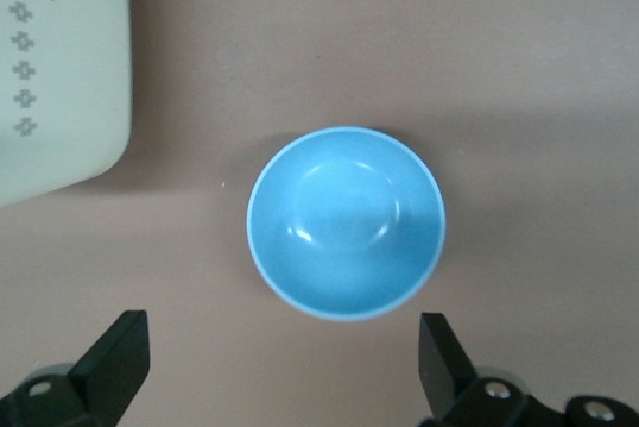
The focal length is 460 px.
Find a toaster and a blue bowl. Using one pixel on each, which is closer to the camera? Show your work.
Toaster: at (30, 60), depth ≈ 21.5 cm
Blue bowl: at (347, 223), depth ≈ 35.3 cm
Compare the depths: 21.5 < 35.3
Answer: toaster
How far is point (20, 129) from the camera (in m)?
0.211
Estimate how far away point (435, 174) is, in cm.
36.6
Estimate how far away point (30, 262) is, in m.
0.377
